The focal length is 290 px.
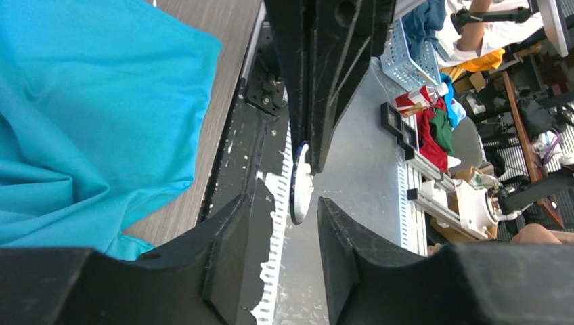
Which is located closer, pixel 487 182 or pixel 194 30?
pixel 194 30

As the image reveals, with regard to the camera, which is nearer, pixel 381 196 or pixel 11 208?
pixel 11 208

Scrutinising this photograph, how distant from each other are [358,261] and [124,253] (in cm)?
27.6

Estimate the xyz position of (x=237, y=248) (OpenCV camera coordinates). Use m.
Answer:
(-0.018, 0.032, 0.110)

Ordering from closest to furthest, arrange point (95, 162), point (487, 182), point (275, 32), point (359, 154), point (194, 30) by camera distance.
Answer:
1. point (275, 32)
2. point (95, 162)
3. point (194, 30)
4. point (359, 154)
5. point (487, 182)

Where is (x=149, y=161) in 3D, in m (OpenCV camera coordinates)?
(-0.164, -0.002, 0.346)

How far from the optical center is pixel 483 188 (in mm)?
882

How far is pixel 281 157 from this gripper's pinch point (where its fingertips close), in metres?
0.340

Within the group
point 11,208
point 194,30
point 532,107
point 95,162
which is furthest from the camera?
point 532,107

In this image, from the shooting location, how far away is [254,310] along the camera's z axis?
380 mm

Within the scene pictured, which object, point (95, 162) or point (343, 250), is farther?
point (95, 162)

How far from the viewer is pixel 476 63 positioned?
1.501 metres

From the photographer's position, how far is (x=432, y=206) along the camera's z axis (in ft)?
2.487

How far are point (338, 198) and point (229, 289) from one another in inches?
18.72

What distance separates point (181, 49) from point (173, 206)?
22.2cm

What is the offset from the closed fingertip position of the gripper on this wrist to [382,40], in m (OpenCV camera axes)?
(0.058, -0.089, 0.018)

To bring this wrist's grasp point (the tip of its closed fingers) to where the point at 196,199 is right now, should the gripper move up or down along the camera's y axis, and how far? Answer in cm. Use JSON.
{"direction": "down", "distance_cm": 2.8}

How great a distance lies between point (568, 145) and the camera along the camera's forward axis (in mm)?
2847

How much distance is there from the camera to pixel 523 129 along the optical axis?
228.4 centimetres

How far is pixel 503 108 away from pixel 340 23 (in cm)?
364.5

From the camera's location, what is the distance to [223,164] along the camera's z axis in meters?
0.413

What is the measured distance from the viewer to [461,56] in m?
1.267

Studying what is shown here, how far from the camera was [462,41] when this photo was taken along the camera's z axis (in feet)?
3.999

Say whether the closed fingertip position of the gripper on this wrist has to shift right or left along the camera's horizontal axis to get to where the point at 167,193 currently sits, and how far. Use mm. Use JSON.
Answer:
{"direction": "left", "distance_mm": 126}

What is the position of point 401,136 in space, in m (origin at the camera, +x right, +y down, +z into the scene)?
(0.301, -0.071, 0.770)

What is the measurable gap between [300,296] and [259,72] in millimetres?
368

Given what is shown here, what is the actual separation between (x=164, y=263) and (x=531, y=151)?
2913 mm
